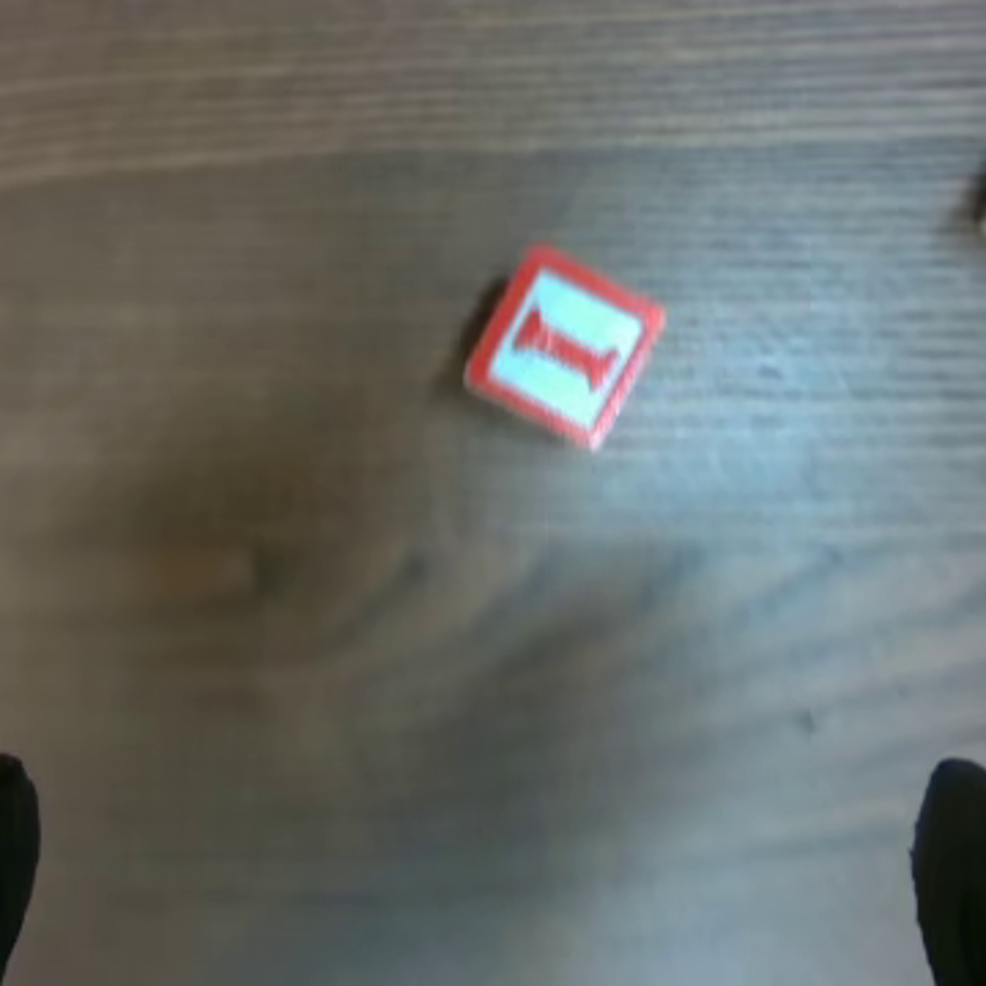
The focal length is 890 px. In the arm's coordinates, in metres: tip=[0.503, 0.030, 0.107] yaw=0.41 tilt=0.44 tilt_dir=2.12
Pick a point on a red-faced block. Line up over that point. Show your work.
Red-faced block: pixel (573, 330)
Spot straight below the gripper: (490, 630)
Gap right in the picture: about 0.016 m
Gap up in the picture: about 0.064 m
Picture right, in the arm's axes = (cos(yaw), sin(yaw)) = (cos(0.41), sin(0.41)) = (0.917, 0.399)
Picture up, in the arm's axes = (-sin(yaw), cos(yaw)) = (-0.399, 0.917)
Move = gap right * picture right + gap up * picture up = 0.016 * (0.917, 0.399) + 0.064 * (-0.399, 0.917) = (-0.011, 0.065) m
Goal = tip + move = (0.503, 0.030) + (-0.011, 0.065) = (0.492, 0.095) m
Distance to move = sqrt((-0.011)^2 + 0.065^2) = 0.066 m
Lined up before the move (within 0.02 m)? 0.066 >= 0.02, so no
